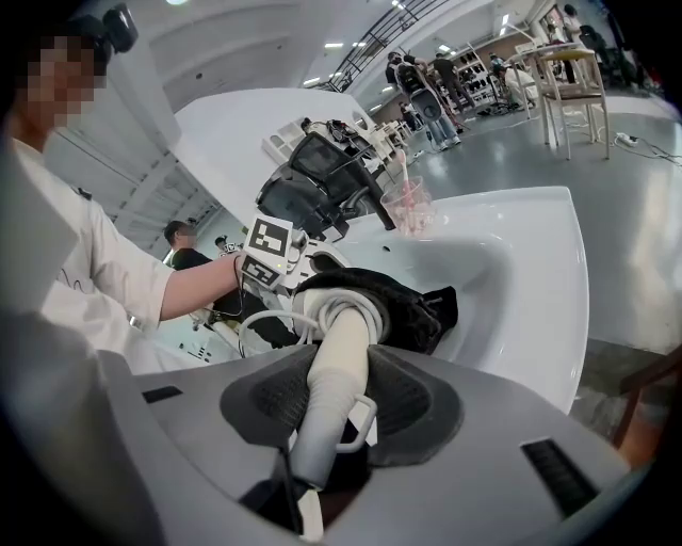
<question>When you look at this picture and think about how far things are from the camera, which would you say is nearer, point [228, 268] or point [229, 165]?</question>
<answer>point [228, 268]</answer>
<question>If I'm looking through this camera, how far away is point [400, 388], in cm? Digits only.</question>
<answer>7.1</answer>
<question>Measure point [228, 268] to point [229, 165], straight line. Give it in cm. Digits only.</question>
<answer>262.8</answer>
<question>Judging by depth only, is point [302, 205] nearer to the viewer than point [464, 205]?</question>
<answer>no</answer>
